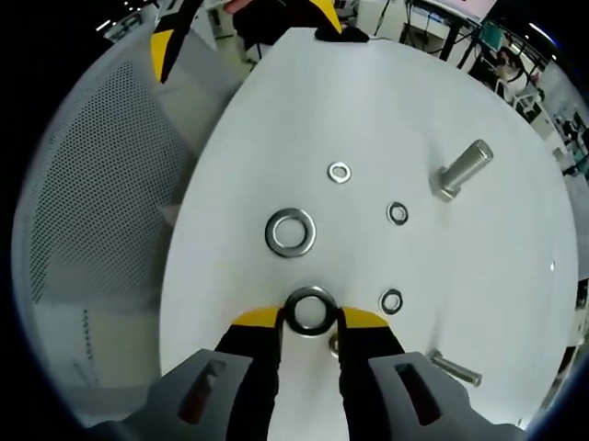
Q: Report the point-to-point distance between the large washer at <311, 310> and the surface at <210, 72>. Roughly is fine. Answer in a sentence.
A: The estimated distance from the surface at <210, 72> to the large washer at <311, 310> is 272 mm.
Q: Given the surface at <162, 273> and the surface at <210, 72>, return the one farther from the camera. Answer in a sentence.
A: In this photo, of the surface at <162, 273> and the surface at <210, 72>, the more distant one is the surface at <210, 72>.
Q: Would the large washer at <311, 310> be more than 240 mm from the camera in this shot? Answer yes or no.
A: No
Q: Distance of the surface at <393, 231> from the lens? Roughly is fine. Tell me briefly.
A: The depth at the surface at <393, 231> is 138 mm.
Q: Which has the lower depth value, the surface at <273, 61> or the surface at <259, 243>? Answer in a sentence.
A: Of the surface at <273, 61> and the surface at <259, 243>, the shallower in depth is the surface at <259, 243>.
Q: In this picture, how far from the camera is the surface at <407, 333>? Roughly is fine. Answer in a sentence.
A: The surface at <407, 333> lies at roughly 115 mm from the camera.
